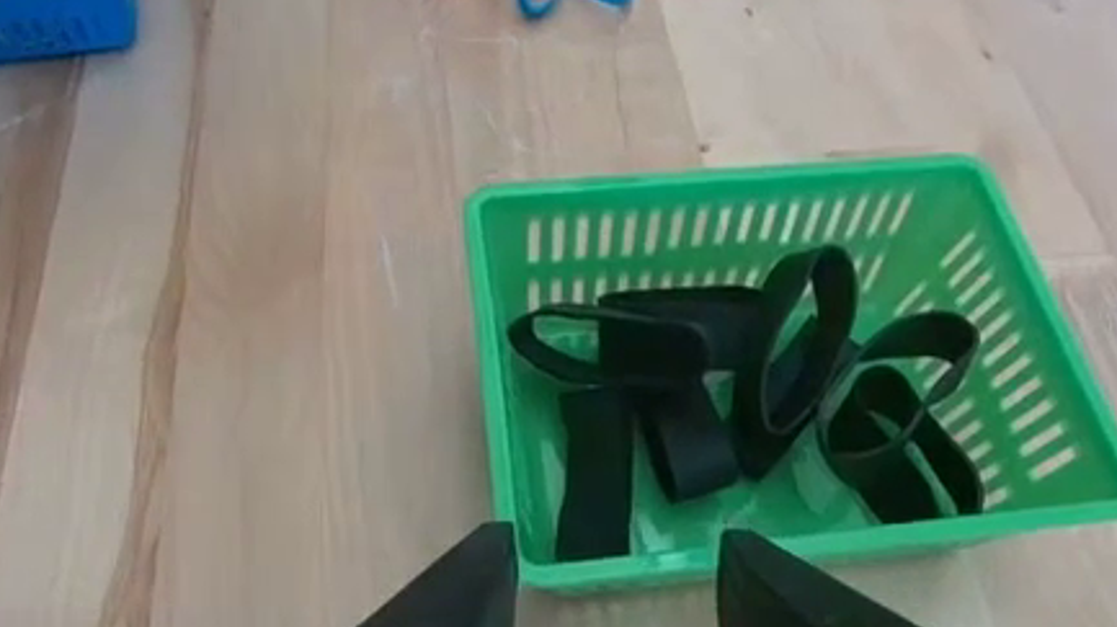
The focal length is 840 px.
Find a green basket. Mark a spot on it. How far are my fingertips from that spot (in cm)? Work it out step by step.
Where the fingertips would meet: at (629, 557), depth ≈ 10.9 cm
Green basket: at (573, 241), depth ≈ 24.3 cm
Ahead = object depth − fingertip depth = 24.3 − 10.9 = 13.4 cm
Right of the fingertips ≈ -0.3 cm
Down from the fingertips ≈ -6.9 cm
Total distance = √(ahead² + right² + down²) = √(13.4² + (-0.3)² + (-6.9)²) = 15.1 cm
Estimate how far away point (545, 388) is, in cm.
25.6
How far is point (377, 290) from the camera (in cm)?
27.9
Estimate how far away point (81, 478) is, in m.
0.244
